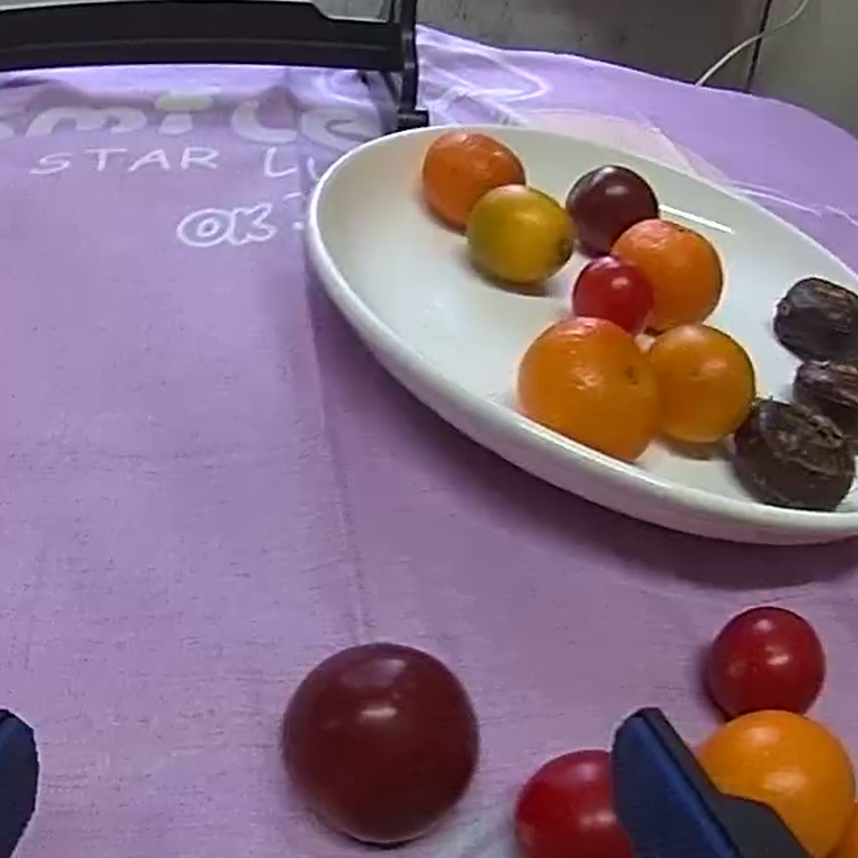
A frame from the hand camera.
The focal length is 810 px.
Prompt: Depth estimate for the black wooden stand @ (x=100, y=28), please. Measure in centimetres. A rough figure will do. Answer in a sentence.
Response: From the viewpoint of this photo, the black wooden stand @ (x=100, y=28) is 39 centimetres away.

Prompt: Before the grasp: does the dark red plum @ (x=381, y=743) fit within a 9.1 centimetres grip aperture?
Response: Yes

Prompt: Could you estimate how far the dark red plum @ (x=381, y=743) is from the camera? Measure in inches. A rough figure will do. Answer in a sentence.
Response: From the lens, the dark red plum @ (x=381, y=743) is about 5 inches away.

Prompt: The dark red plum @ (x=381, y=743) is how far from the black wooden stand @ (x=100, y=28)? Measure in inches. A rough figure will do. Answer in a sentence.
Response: Between the black wooden stand @ (x=100, y=28) and the dark red plum @ (x=381, y=743), the distance is 17 inches.

